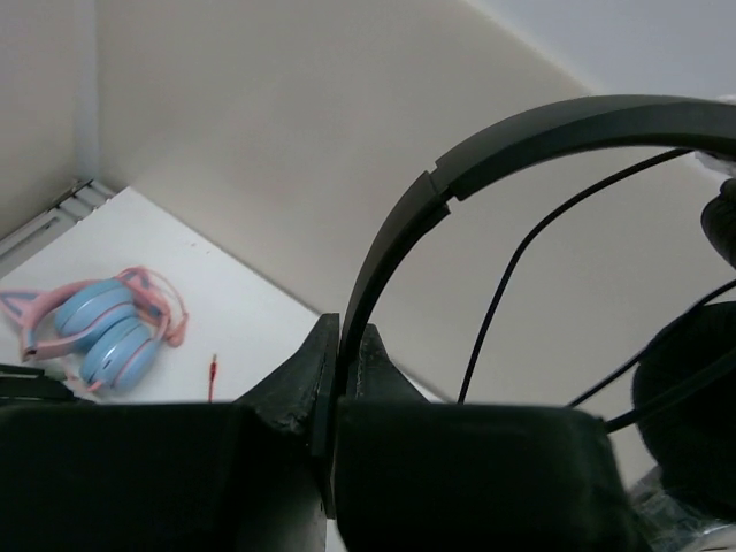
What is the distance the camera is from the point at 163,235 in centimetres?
67.6

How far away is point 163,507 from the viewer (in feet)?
0.098

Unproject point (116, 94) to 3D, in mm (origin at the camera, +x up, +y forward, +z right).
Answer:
(241, 581, -326)

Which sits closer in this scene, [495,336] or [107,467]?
[107,467]

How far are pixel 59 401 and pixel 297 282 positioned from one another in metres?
0.347

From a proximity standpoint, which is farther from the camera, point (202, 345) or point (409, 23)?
point (202, 345)

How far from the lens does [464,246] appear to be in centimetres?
54.5

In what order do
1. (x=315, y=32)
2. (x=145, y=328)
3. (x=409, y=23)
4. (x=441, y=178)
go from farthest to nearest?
(x=145, y=328) > (x=315, y=32) > (x=409, y=23) > (x=441, y=178)

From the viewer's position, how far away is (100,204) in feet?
2.186

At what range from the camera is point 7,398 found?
42.6 cm

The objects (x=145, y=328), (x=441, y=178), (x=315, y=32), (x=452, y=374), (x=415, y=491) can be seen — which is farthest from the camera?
(x=452, y=374)

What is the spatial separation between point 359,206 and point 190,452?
0.539 metres

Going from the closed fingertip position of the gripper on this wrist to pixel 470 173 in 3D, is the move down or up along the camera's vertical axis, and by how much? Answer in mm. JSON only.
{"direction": "up", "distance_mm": 38}

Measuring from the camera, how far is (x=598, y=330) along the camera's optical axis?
1.831 feet

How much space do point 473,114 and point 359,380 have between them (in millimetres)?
400

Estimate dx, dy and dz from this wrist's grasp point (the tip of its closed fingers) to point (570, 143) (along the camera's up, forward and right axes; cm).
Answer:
(4.2, -6.5, 4.4)

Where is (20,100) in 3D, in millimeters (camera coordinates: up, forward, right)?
(198, 492, -383)

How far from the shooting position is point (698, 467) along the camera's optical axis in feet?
0.489

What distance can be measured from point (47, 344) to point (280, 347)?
0.294 meters

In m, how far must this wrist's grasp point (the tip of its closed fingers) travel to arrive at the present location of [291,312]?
0.581

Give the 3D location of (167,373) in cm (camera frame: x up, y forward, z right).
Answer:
(-12.0, 57.8, -25.8)

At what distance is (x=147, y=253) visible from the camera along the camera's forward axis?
2.128 ft

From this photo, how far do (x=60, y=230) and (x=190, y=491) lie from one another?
723 millimetres

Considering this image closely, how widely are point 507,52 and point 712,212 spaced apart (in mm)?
327

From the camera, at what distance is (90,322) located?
49.9 cm

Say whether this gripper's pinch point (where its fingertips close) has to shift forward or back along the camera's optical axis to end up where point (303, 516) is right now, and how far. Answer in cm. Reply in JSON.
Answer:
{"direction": "back", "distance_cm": 8.1}
